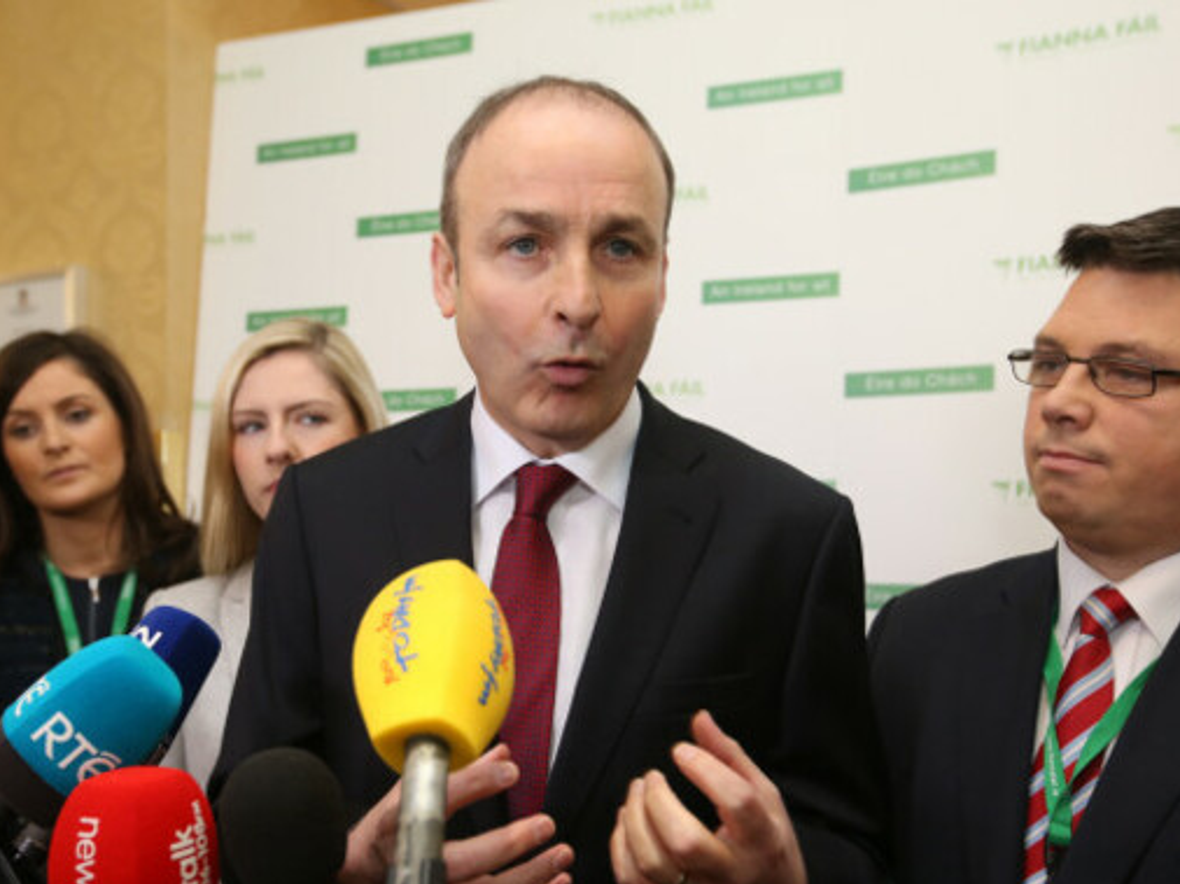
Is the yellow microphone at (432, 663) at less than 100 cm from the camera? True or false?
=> True
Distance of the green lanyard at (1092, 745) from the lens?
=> 114.9 cm
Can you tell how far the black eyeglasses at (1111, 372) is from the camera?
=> 123.6 cm
